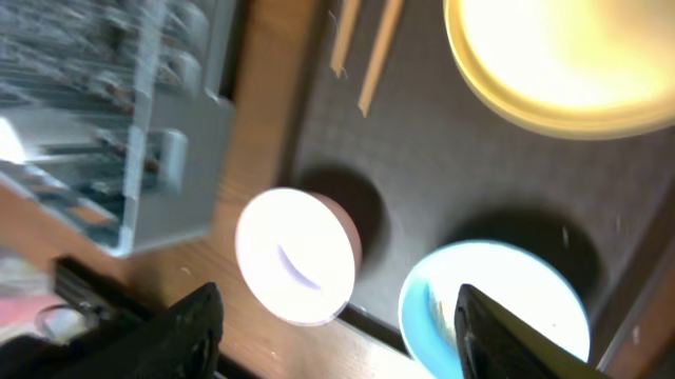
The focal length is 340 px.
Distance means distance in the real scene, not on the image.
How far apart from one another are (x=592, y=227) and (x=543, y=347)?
22.6 cm

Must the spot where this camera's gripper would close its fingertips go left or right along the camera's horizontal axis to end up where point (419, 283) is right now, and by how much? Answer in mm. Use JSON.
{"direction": "right", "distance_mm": 69}

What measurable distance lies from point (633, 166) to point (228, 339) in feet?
1.411

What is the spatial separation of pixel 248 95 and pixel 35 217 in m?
0.501

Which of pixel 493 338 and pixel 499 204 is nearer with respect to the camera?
pixel 493 338

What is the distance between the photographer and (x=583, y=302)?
24.8cm

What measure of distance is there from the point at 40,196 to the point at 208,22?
0.283 metres

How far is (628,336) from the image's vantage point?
239mm

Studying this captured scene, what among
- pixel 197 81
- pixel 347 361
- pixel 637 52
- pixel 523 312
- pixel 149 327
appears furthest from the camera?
pixel 347 361

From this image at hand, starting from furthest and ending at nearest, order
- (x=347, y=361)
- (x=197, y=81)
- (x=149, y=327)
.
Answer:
(x=347, y=361), (x=197, y=81), (x=149, y=327)

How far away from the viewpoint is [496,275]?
266 millimetres

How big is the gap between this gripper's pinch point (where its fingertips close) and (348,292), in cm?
19.6

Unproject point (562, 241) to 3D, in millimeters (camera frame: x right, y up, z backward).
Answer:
(167, -39, -249)

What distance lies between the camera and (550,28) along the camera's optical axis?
0.234 m

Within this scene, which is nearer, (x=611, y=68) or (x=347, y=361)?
(x=611, y=68)

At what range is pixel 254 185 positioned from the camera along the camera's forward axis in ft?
1.201

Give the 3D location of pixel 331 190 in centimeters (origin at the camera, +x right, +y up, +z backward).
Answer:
(-0.3, -0.2, -32.6)

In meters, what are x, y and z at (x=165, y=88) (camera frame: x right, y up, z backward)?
(-0.146, 0.086, -0.294)

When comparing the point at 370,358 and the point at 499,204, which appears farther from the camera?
the point at 370,358

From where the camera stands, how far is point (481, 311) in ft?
0.272

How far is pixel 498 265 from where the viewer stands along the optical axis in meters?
0.262

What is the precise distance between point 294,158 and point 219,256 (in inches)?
6.30

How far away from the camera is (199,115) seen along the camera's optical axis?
332mm

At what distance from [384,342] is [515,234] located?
0.512ft

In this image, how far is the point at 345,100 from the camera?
308mm

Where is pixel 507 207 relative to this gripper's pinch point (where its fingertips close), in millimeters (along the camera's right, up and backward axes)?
(133, 20, -167)

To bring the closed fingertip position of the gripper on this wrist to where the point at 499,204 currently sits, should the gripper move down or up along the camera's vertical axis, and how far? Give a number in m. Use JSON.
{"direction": "up", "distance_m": 0.022}
